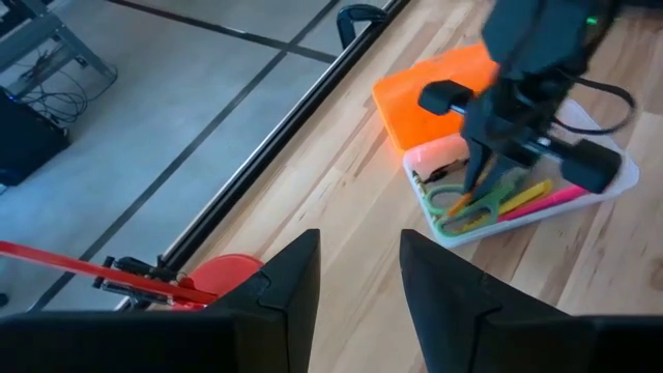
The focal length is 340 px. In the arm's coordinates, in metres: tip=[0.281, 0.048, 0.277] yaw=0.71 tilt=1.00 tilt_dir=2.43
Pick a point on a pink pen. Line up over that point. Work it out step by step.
Pink pen: at (560, 197)
Going straight down, the gripper lands at: (412, 372)
Gap right in the image ≈ 0.185 m
Gap up in the image ≈ 0.159 m
Image right, in the arm's axes = (cos(yaw), sin(yaw)) = (cos(0.71), sin(0.71)) = (0.758, 0.652)
Image up, in the arm's axes = (-sin(yaw), cos(yaw)) = (-0.652, 0.758)
Move = gap right · image right + gap up · image up = 0.185 · (0.758, 0.652) + 0.159 · (-0.652, 0.758) = (0.037, 0.241) m
New position = tip + move = (0.281, 0.048) + (0.037, 0.241) = (0.318, 0.289) m
Distance to move = √(0.037² + 0.241²) = 0.244 m
Lined up before the move (within 0.02 m)? 0.244 ≥ 0.02, so no
